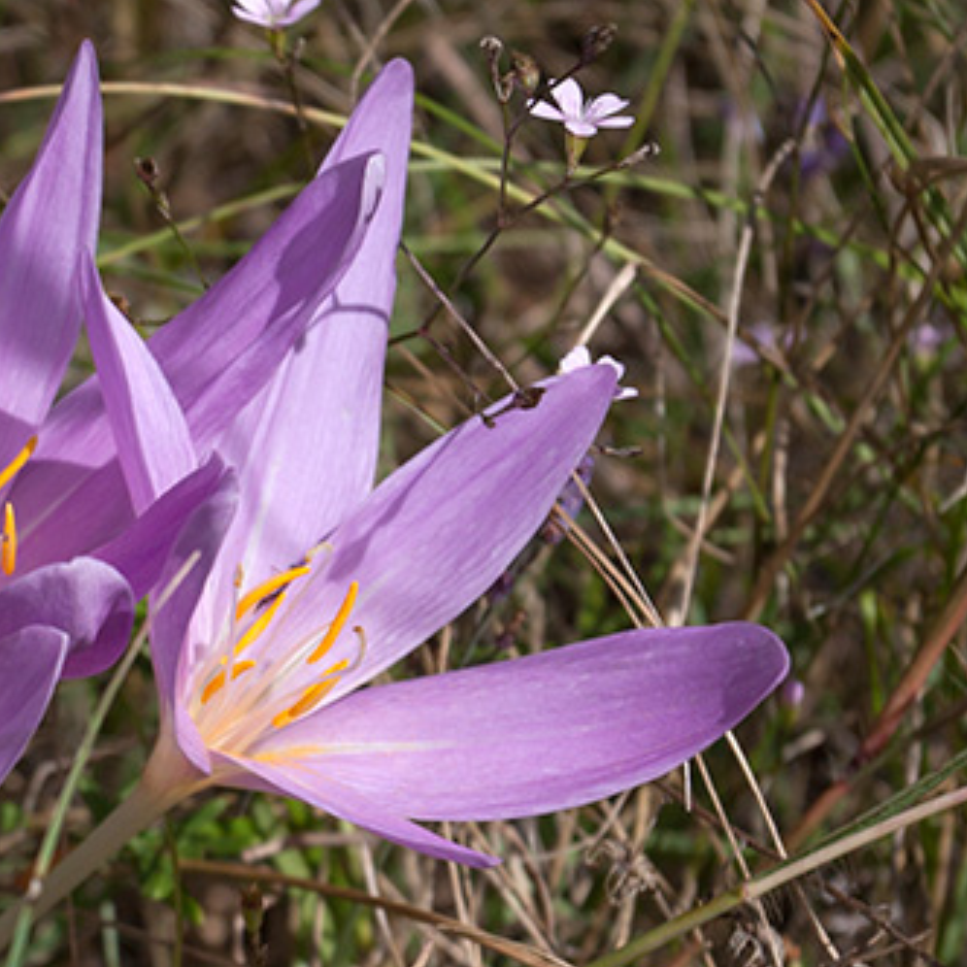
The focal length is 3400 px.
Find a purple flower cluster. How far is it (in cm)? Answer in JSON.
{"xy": [94, 525], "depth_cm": 31.6}
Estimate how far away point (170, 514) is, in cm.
28.8
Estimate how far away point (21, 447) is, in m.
0.321
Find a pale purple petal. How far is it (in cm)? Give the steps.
Position in the image: (528, 726)
Endpoints: (243, 773), (784, 674)
Size in pixels = √((784 − 243)² + (773 − 674)²) = 550 px
True size ≈ 4.9 cm
Distance = focal length × true size ÷ size in pixels = 3400 × 4.9 ÷ 550 = 30.3 cm
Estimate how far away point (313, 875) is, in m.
0.389
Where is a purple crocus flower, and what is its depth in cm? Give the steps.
Position in the image: (391, 586)
Endpoints: (94, 283), (589, 796)
Size in pixels = √((589 − 94)² + (796 − 283)²) = 713 px
True size ≈ 6.7 cm
Distance = focal length × true size ÷ size in pixels = 3400 × 6.7 ÷ 713 = 31.9 cm
